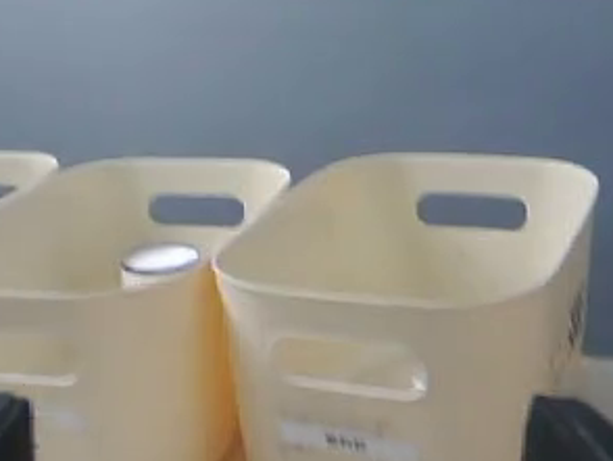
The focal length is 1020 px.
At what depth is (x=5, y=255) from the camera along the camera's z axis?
659 mm

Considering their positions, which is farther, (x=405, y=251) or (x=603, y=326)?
(x=603, y=326)

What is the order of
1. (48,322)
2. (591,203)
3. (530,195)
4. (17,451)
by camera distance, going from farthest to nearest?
(530,195), (591,203), (48,322), (17,451)

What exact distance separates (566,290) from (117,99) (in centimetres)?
68.2

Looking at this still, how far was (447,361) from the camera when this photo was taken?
46.6 centimetres

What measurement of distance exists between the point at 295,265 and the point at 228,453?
4.66 inches

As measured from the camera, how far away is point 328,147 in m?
1.039

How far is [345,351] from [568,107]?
51.4cm

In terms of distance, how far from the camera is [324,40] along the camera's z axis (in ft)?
3.276

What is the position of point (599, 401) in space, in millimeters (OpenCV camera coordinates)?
(181, 105, 647)

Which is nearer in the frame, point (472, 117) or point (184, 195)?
point (184, 195)

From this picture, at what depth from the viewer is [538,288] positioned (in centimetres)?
47.2

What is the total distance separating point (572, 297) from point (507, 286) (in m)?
0.129

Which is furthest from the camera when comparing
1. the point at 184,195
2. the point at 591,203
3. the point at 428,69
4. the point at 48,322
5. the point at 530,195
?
the point at 428,69

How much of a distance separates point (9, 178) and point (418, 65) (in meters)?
0.401

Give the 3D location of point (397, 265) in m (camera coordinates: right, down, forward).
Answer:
(0.063, 0.024, 0.715)

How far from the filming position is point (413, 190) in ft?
2.296

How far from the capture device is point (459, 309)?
454mm

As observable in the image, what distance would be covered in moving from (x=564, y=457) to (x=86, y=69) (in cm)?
105.3

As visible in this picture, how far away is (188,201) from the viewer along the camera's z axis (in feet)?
2.638

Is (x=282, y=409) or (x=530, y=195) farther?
(x=530, y=195)

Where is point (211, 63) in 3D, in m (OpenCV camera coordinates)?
(-0.098, -0.172, 1.050)

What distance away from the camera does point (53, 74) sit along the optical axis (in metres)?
1.123
